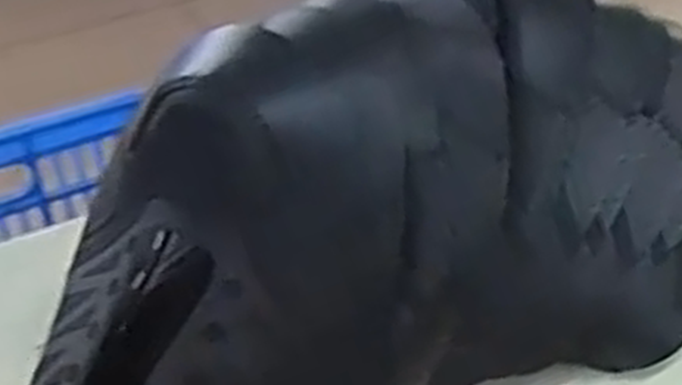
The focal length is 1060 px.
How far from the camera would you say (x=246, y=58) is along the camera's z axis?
43.9cm

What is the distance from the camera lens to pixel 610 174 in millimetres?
485

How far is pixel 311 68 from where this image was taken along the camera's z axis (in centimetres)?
44.7

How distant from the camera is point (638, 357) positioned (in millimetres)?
530

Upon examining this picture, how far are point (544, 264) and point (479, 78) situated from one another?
0.090 metres

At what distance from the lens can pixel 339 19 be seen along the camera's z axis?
1.517 feet

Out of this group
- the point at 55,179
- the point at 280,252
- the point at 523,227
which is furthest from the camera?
the point at 55,179

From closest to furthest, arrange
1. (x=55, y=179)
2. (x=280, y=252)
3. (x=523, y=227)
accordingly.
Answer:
(x=280, y=252) → (x=523, y=227) → (x=55, y=179)

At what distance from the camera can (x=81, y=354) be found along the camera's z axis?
452mm

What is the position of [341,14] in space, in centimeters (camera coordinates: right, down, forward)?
(0.1, -7.7, 46.7)

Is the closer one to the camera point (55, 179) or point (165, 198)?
point (165, 198)

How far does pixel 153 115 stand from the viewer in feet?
1.472

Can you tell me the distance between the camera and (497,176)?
0.460 metres

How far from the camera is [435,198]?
441mm

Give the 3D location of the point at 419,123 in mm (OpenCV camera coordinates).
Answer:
(33, -29, 445)

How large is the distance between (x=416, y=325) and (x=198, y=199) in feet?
0.337

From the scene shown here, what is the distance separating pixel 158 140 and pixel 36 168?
2.041ft

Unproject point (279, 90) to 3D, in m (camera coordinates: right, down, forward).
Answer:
(-0.024, -0.041, 0.438)

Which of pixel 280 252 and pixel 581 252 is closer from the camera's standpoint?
pixel 280 252

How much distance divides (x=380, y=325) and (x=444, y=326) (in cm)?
3.4

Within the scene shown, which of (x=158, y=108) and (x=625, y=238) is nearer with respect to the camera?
(x=158, y=108)

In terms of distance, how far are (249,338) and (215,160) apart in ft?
0.238

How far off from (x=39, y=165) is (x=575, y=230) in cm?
67.6
